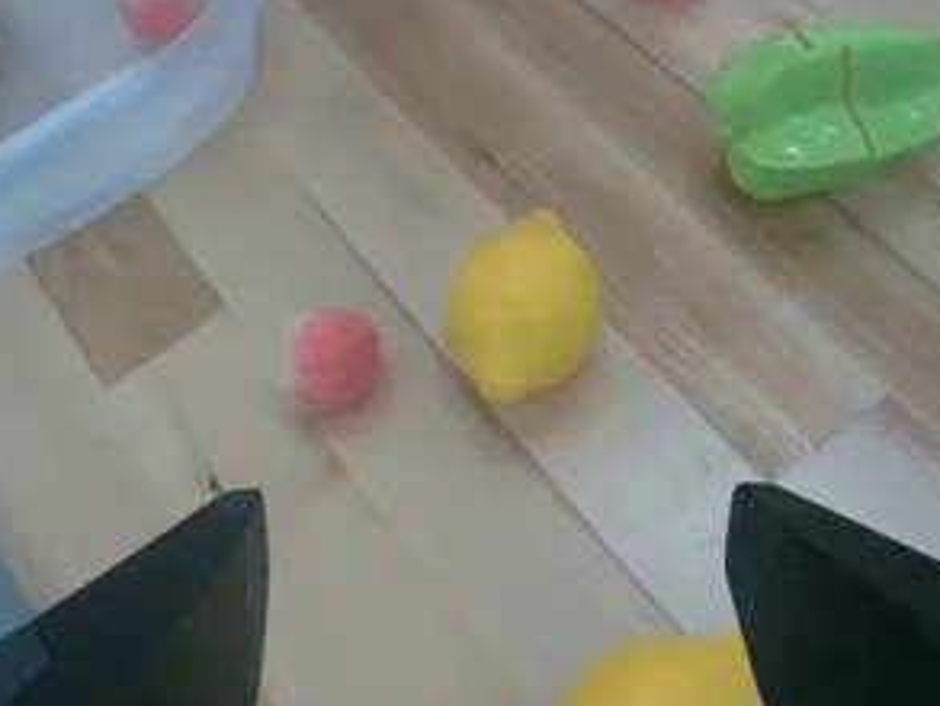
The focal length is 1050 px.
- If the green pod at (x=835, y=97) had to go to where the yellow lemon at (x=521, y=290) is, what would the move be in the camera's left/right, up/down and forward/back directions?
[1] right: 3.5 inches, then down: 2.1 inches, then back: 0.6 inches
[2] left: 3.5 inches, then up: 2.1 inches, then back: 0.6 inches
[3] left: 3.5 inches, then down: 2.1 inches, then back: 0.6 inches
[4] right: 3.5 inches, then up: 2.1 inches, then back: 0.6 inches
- [3]
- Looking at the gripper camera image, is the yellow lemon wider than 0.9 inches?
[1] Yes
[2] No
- [1]
